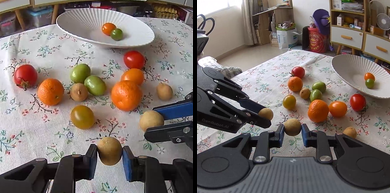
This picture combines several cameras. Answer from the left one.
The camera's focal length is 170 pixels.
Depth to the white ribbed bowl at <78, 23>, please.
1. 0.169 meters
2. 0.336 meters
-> 2.
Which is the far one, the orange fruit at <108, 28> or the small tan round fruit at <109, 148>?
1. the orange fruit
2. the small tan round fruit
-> 1.
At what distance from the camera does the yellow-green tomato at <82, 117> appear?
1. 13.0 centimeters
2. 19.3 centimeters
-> 2.
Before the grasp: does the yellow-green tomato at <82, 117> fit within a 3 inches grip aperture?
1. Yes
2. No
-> 1.
